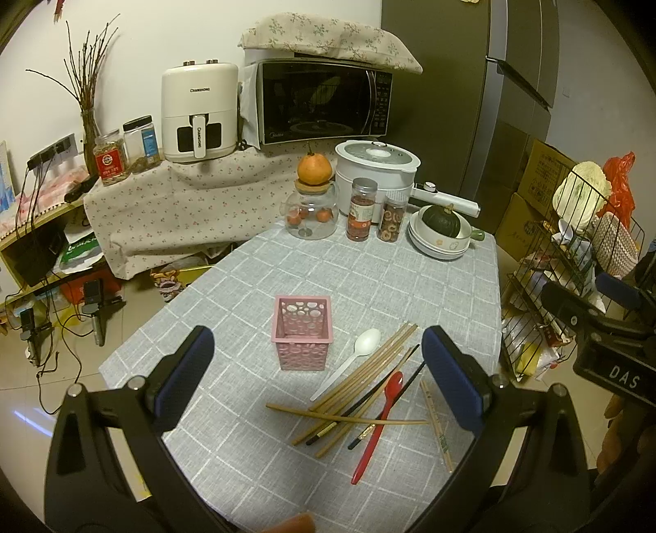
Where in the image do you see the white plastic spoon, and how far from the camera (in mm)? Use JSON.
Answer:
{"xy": [353, 361], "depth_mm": 379}

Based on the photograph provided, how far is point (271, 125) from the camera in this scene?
0.616 meters

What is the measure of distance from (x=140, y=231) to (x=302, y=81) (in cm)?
63.9

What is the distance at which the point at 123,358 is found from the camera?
1.085 ft

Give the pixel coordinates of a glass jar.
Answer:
(313, 213)

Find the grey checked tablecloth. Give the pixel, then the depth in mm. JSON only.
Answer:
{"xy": [369, 287], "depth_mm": 507}

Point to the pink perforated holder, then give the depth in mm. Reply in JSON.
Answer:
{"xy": [302, 332], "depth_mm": 403}

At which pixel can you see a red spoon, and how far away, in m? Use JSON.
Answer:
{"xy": [393, 389], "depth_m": 0.332}

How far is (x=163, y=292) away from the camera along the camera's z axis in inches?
27.74

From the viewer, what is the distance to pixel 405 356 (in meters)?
0.377

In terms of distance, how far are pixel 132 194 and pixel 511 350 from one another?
120.4 cm

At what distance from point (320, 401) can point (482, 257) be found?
0.569 meters

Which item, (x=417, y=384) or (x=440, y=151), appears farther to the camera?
(x=440, y=151)

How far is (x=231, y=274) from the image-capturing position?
1.685 feet

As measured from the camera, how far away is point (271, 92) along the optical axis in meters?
0.552

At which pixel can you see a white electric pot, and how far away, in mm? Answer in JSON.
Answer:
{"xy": [375, 166], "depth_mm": 553}

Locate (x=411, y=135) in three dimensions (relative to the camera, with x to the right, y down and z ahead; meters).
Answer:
(0.382, -0.501, 0.890)

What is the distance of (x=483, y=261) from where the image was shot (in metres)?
0.578

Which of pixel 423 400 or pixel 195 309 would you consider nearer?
pixel 423 400

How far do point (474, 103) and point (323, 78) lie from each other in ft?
1.648

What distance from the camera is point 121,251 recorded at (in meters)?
0.615

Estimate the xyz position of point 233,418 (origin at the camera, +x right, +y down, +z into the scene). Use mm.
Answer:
(-119, 230, 295)
